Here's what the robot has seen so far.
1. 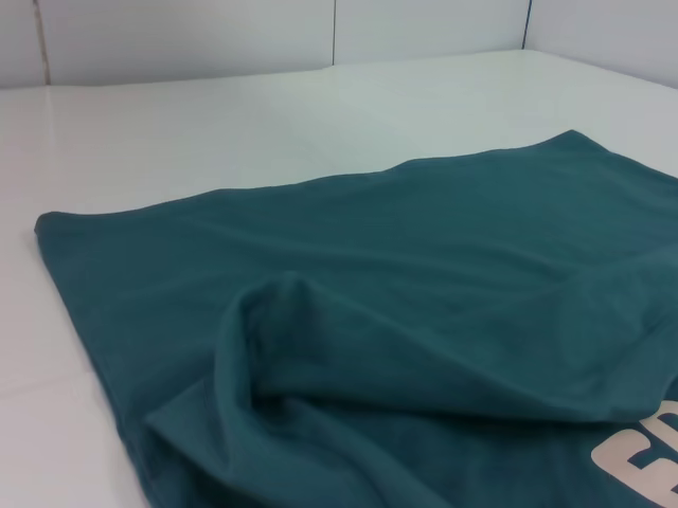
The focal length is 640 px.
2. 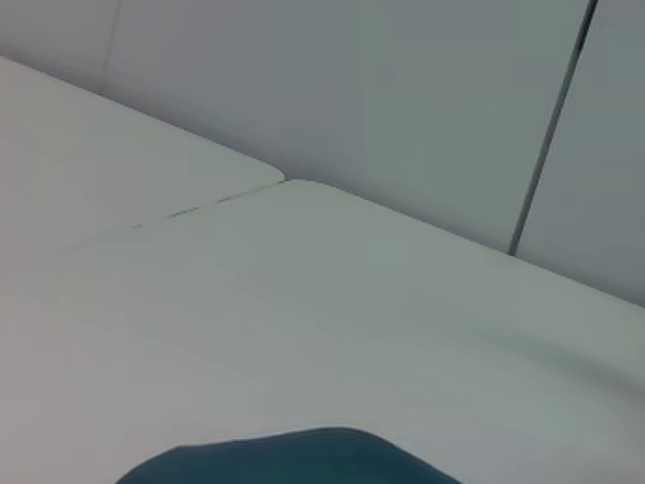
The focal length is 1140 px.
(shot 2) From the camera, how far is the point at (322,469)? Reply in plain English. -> It's about 47.4 centimetres away.
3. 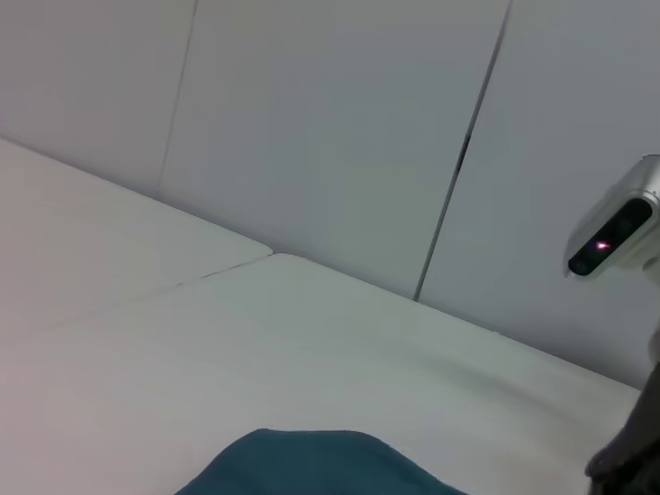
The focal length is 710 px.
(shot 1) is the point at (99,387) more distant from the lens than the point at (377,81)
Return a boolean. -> False
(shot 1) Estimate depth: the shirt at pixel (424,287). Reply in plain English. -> Close to 40.7 centimetres.
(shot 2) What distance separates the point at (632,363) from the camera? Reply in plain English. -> 71.3 centimetres from the camera.
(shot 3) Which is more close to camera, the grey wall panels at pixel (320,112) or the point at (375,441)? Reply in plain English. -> Closer: the point at (375,441)
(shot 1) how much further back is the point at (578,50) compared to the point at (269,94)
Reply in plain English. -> Around 23.3 centimetres deeper.
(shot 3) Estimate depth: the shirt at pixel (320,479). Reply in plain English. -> The shirt at pixel (320,479) sits about 43.3 centimetres away.
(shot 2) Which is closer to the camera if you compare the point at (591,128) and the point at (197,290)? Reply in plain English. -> Closer: the point at (197,290)
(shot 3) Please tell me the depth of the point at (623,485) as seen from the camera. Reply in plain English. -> About 41.8 centimetres.
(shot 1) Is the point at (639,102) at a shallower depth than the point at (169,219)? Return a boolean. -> False
